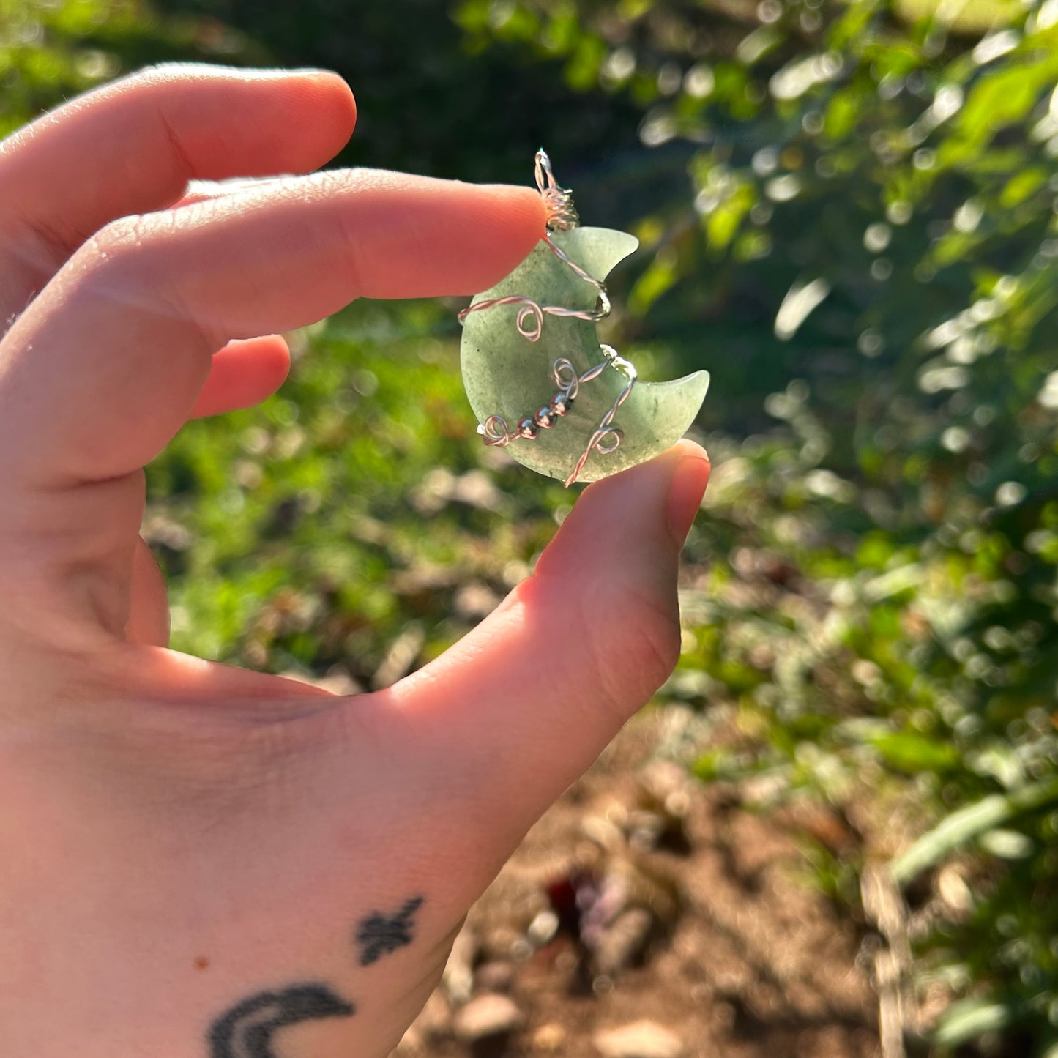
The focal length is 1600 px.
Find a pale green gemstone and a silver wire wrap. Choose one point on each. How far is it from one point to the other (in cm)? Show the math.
Pale green gemstone: pixel (530, 363), depth: about 24.2 cm
Silver wire wrap: pixel (534, 332), depth: about 23.9 cm
Difference across the image: about 0.5 cm
Depth difference = 24.2 - 23.9 = 0.3 cm
Straight-line distance = sqrt(difference across the image^2 + depth difference^2) = sqrt(0.5^2 + 0.3^2) = 0.6 cm
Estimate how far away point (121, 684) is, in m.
0.214
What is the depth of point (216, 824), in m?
0.211
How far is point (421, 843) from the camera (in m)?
0.212
